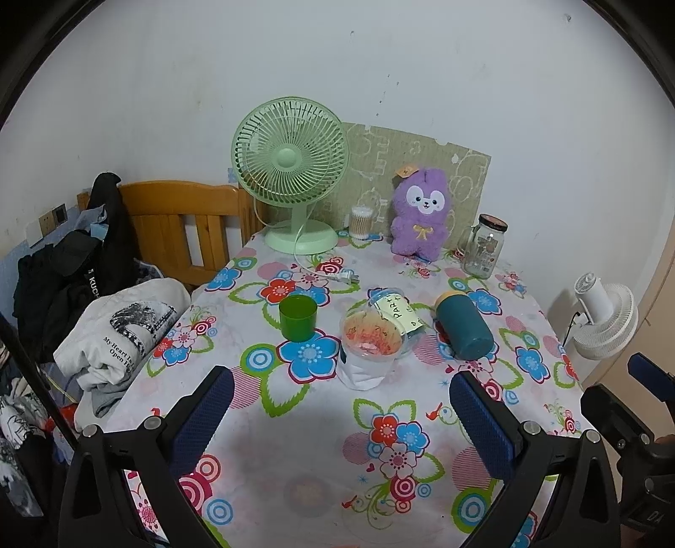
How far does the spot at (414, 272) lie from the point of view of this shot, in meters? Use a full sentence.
The estimated depth of the spot at (414, 272) from the camera is 0.544 m.

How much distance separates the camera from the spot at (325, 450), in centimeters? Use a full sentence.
In camera coordinates, the spot at (325, 450) has a depth of 23.5 cm.

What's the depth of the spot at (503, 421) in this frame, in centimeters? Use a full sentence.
In this image, the depth of the spot at (503, 421) is roughly 6.8 cm.

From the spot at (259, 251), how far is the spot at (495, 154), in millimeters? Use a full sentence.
In the real scene, the spot at (259, 251) and the spot at (495, 154) are separated by 642 mm, point to point.

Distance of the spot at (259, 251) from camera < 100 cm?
Yes

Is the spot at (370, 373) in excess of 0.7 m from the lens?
No

